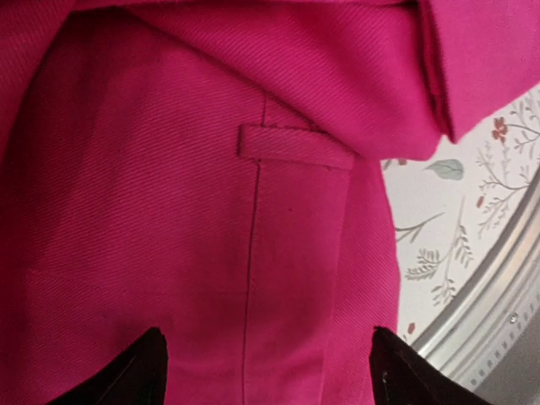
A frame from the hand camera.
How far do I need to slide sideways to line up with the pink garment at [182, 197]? left 31 mm
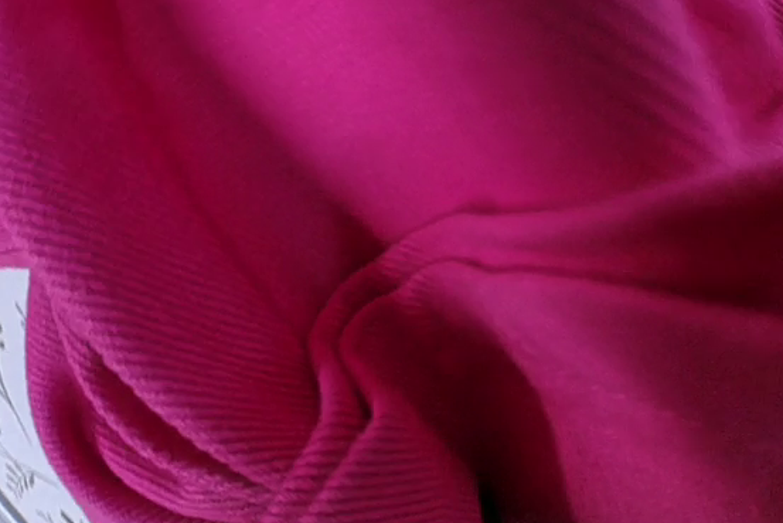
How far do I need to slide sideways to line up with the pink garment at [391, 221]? left 9 mm
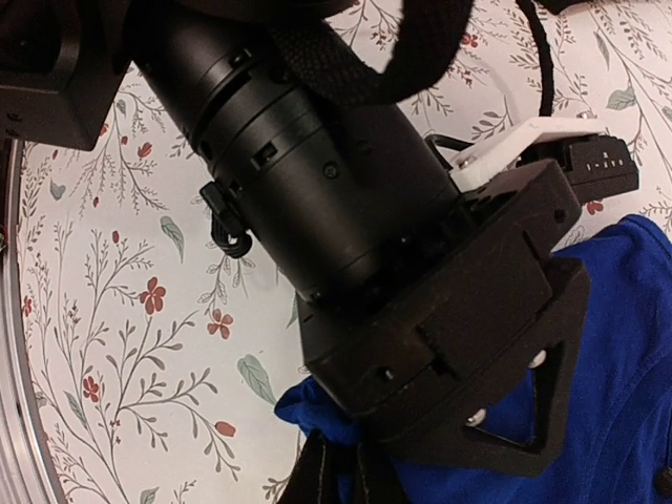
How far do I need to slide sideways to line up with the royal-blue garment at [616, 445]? right 120 mm
